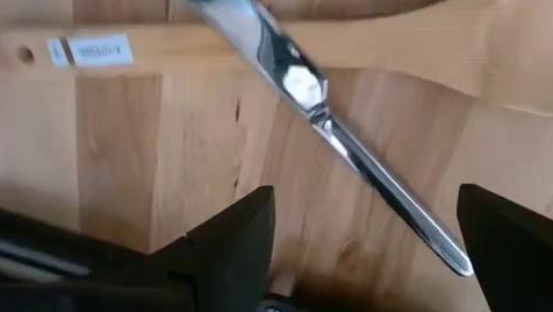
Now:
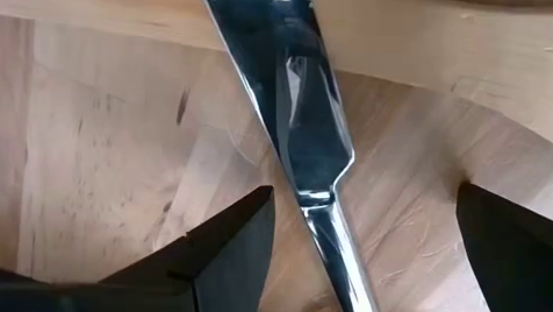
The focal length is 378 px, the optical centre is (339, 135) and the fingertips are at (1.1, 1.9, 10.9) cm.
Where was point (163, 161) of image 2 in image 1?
[230, 150]
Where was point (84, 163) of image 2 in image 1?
[187, 160]
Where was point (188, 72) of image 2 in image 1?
[238, 88]
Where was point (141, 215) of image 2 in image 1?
[220, 192]
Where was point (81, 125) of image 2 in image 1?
[185, 135]
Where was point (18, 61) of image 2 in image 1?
[154, 102]
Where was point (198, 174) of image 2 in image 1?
[251, 156]
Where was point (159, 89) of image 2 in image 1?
[225, 103]
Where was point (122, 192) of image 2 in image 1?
[209, 177]
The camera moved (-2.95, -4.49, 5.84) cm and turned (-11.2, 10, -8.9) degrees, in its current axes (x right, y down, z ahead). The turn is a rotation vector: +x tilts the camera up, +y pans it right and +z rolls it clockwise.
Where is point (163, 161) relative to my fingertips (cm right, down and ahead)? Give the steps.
Match in image 1: (230, 150)
Lens distortion: small
Corrected for the turn = (230, 150) rotated by (11.2, -10, 8.9) degrees = (156, 50)
Shift in y = 50 - 161 = -111 px
Pixels from centre = 50 - 135 = -85 px
Depth = (focal length * move down - pixels from centre * move ahead) / shift = (378 * (-4.49) - (-85) * 5.84) / (-111) = (-1697.22 - (-496.4)) / (-111) = -1200.82 / (-111) = 10.8 cm
Right of the camera = (x - centre x) * depth / focal length = (163 - 339) * 10.8 / 378 = -5.0 cm
Down from the camera = (y - centre y) * depth / focal length = (161 - 135) * 10.8 / 378 = 0.7 cm
Offset = (right, down, depth) - fingertips = (-5.0, 0.7, 10.8) - (1.1, 1.9, 10.9) = (-6.1, -1.2, -0.1) cm
Is that point where the fingertips would close? no
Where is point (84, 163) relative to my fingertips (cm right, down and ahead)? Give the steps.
Match in image 1: (187, 160)
Lens distortion: small
Corrected for the turn = (187, 160) rotated by (11.2, -10, 8.9) degrees = (105, 53)
Shift in y = 53 - 163 = -110 px
Pixels from centre = 53 - 135 = -82 px
Depth = (focal length * move down - pixels from centre * move ahead) / shift = (378 * (-4.49) - (-82) * 5.84) / (-110) = (-1697.22 - (-478.88)) / (-110) = -1218.34 / (-110) = 11.1 cm
Right of the camera = (x - centre x) * depth / focal length = (84 - 339) * 11.1 / 378 = -7.5 cm
Down from the camera = (y - centre y) * depth / focal length = (163 - 135) * 11.1 / 378 = 0.8 cm
Offset = (right, down, depth) - fingertips = (-7.5, 0.8, 11.1) - (1.1, 1.9, 10.9) = (-8.6, -1.1, 0.2) cm
Is that point where the fingertips would close? no
